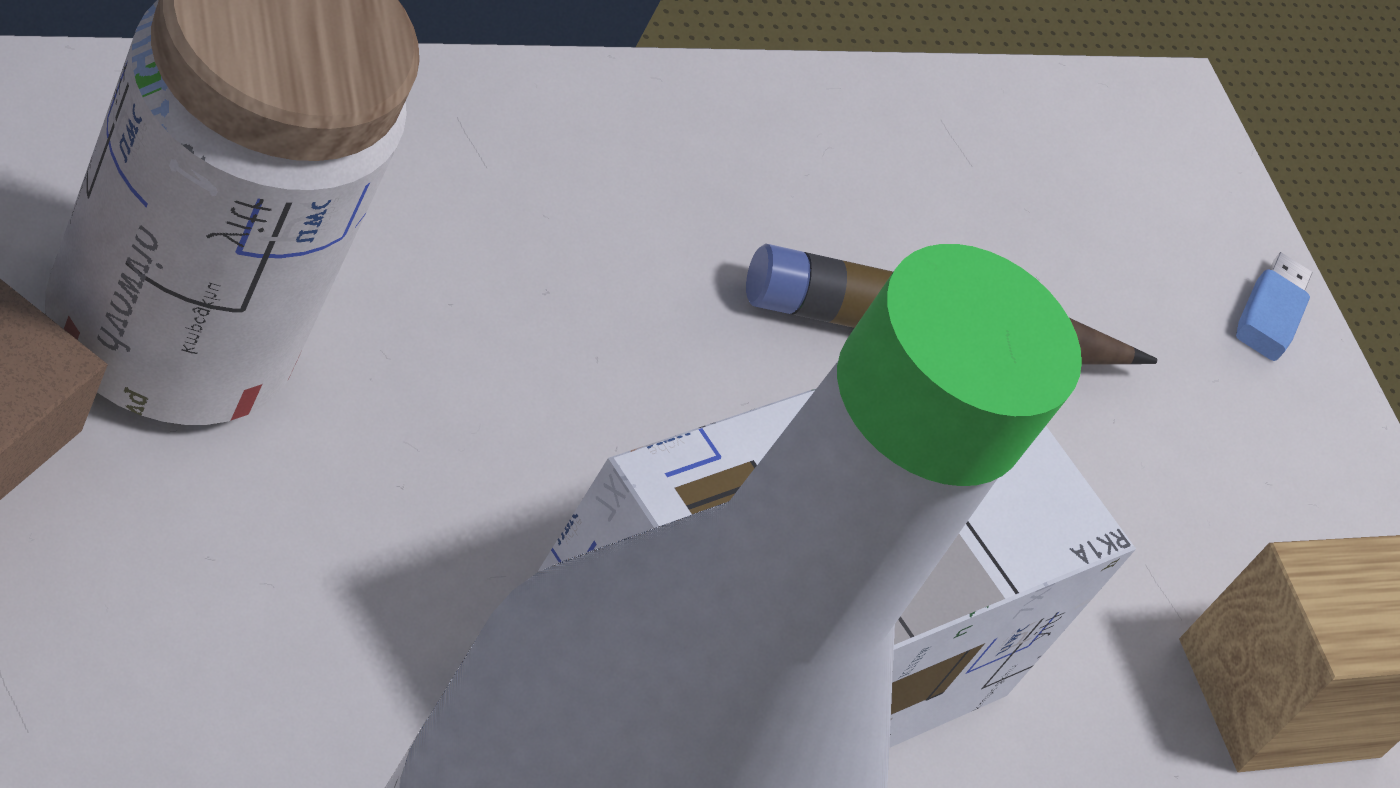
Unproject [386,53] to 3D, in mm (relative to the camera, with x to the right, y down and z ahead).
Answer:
(-70, -76, 664)

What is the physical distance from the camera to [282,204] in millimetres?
659

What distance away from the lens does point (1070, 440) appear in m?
0.844

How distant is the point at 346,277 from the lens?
2.549 ft

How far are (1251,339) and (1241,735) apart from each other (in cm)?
15.3

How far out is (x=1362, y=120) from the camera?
220.2cm

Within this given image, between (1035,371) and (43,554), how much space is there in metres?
0.347

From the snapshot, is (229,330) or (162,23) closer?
(162,23)

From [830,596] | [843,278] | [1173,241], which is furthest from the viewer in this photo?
[1173,241]

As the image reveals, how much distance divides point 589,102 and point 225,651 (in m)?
0.228

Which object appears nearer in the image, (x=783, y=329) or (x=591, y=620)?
(x=591, y=620)

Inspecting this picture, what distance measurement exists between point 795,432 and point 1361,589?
387 mm

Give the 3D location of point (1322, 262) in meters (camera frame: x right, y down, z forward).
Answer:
(0.439, -0.093, 2.084)

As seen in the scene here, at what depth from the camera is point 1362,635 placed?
30.32 inches

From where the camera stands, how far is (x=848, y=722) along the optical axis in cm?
45.9

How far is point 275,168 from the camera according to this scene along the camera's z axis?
2.145 feet

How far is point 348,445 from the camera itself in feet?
2.441
